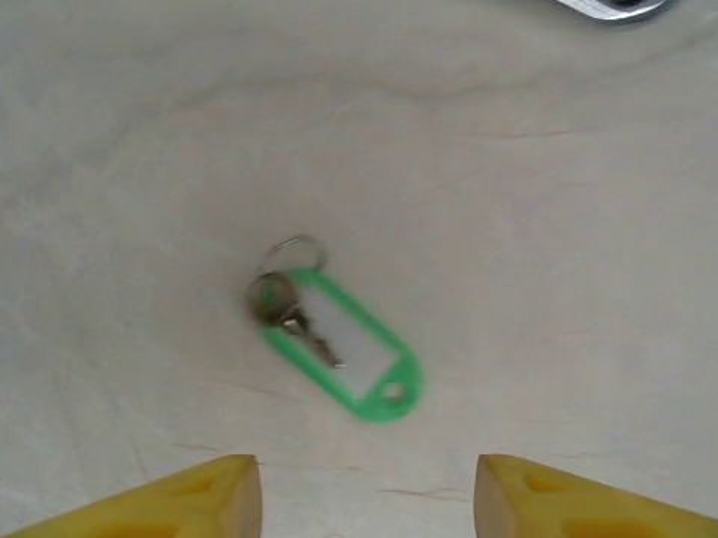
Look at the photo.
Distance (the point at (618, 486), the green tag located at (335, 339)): 0.091m.
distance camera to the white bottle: Not visible.
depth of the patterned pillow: No patterned pillow in this image.
